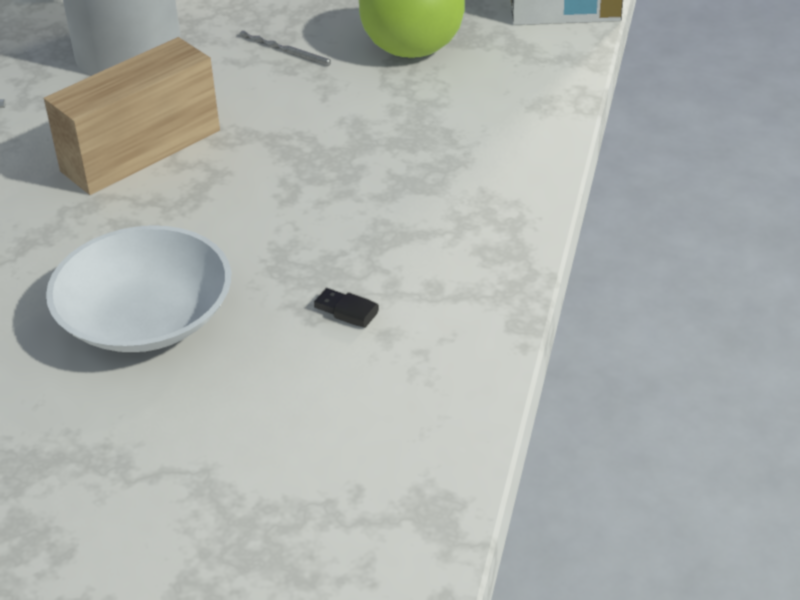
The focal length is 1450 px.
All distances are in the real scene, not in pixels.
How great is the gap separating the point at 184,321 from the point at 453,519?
0.578ft

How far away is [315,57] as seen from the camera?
0.88 meters

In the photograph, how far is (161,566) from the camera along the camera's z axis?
595mm

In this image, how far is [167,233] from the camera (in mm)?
726

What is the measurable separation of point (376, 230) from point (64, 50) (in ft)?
0.88

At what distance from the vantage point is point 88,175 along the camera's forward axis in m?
0.78

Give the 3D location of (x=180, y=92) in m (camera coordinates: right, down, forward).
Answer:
(-0.120, -0.113, 0.794)

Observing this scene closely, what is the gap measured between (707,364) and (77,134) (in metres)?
1.01

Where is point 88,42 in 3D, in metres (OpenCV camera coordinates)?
(-0.184, -0.152, 0.859)

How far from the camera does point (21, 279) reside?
73.5 centimetres

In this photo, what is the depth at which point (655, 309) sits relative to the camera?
168.5 cm

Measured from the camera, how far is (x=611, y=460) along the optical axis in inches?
59.49

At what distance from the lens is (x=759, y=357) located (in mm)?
1620

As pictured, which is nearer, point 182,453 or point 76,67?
point 182,453

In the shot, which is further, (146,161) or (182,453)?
(146,161)

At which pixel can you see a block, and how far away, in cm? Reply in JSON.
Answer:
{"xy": [133, 114], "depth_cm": 77.9}

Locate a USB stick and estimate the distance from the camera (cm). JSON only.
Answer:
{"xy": [347, 307], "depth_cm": 70.0}

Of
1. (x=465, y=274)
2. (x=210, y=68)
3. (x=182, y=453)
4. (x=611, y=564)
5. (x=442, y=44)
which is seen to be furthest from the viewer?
(x=611, y=564)

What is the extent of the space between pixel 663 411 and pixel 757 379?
11.8 cm
